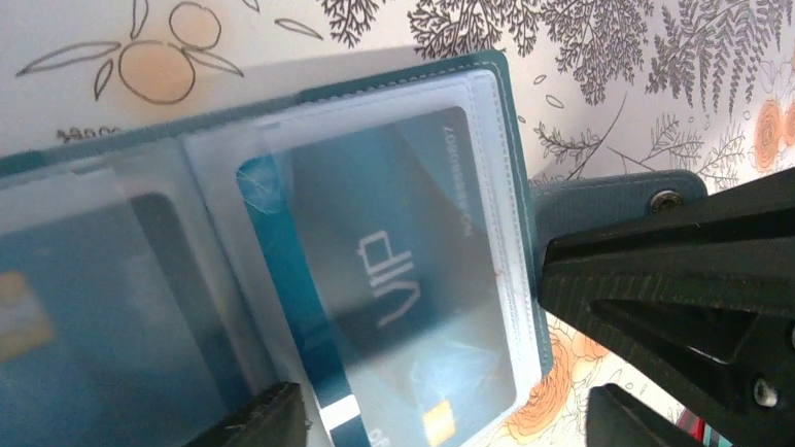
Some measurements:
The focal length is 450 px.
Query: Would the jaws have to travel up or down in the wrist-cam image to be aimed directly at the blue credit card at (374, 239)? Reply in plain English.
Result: Needs to go up.
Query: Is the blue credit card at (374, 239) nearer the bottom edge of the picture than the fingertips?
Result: No.
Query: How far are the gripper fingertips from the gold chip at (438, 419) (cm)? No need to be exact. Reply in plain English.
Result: It measures 2cm.
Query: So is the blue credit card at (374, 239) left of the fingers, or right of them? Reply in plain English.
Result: Left!
